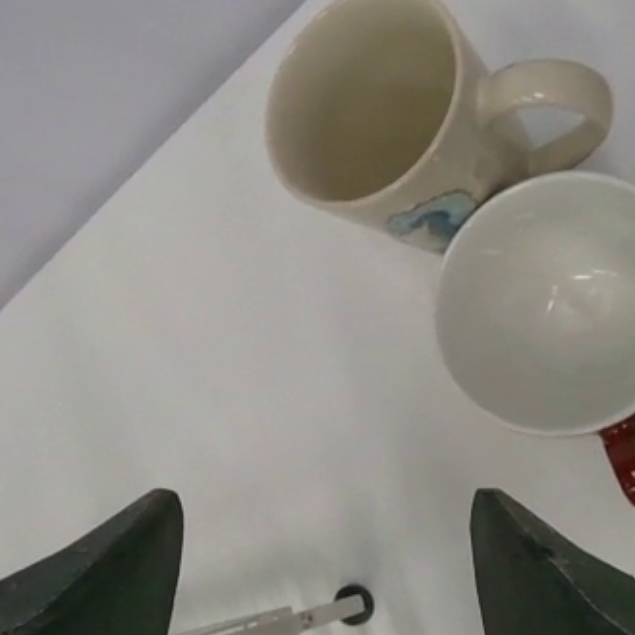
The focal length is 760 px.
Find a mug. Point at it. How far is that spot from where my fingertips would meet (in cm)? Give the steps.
Where the fingertips would meet: pixel (324, 503), depth: about 14.9 cm
Mug: pixel (392, 132), depth: about 36.7 cm
Forward = object depth - fingertip depth = 36.7 - 14.9 = 21.8 cm
Right of the fingertips: about 2.8 cm
Down from the fingertips: about -15.0 cm
Total distance = sqrt(forward^2 + right^2 + down^2) = sqrt(21.8^2 + 2.8^2 + (-15.0)^2) = 26.6 cm
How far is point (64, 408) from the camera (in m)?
0.601
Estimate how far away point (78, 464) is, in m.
0.587
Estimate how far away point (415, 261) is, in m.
0.438
